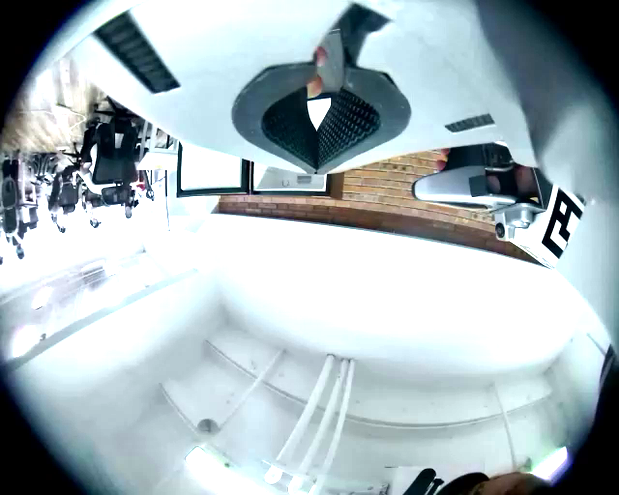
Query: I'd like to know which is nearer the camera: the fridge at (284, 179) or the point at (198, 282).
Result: fridge at (284, 179)
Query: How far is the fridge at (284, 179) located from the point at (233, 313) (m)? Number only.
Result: 1.99
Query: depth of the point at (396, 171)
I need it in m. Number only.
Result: 0.87
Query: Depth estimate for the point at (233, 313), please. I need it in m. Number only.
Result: 1.88
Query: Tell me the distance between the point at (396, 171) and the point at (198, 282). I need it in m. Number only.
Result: 2.36
